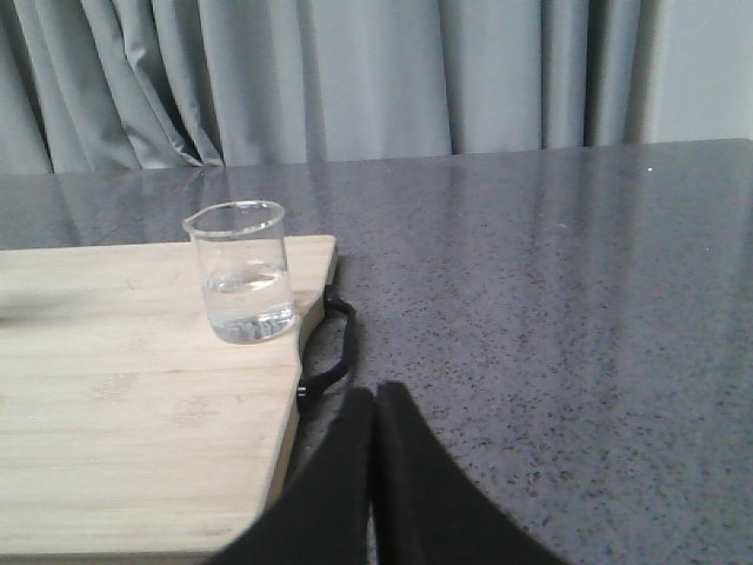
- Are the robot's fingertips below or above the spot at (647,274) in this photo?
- In the photo, the robot's fingertips are below the spot at (647,274).
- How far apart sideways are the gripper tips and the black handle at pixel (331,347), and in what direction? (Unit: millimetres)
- Best guess: 25 mm to the left.
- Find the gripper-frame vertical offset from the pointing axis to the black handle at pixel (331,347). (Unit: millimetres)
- The gripper should go 80 mm down.
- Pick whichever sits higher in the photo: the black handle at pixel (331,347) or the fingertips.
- In the photo, the black handle at pixel (331,347) appears higher than the fingertips.
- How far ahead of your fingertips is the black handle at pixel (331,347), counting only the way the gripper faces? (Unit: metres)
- Approximately 0.183 m.
